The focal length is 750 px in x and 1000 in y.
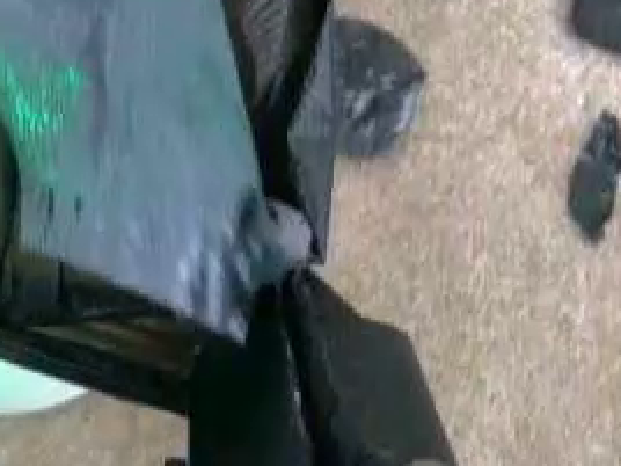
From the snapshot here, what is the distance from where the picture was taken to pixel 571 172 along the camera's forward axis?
1.396 ft

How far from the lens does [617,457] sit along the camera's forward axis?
384 mm

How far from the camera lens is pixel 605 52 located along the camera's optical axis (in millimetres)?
451

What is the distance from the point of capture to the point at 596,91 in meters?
0.443

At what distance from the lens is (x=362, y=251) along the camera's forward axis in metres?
0.393

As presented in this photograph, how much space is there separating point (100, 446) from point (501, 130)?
24.5cm

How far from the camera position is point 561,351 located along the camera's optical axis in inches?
15.58

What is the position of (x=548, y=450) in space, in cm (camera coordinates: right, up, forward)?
(11.4, -8.0, 37.9)

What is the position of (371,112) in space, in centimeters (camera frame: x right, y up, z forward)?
(3.1, 4.7, 41.1)

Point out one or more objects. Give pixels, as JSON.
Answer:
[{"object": "garbage bag", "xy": [54, 47]}]

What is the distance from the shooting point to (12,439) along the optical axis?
1.113ft

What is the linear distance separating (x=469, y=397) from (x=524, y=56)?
0.152 metres

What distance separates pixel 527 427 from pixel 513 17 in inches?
6.90

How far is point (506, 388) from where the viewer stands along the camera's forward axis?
1.262ft

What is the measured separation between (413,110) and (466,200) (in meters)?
0.046
